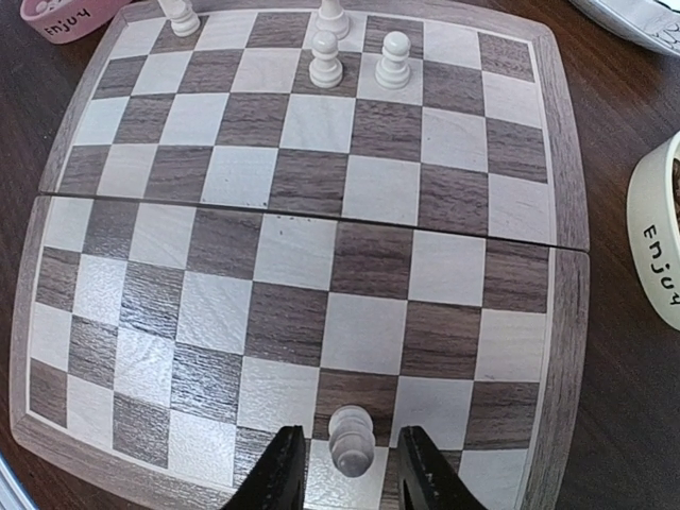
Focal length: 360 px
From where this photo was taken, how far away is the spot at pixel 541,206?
0.14 meters
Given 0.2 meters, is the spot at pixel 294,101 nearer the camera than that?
yes
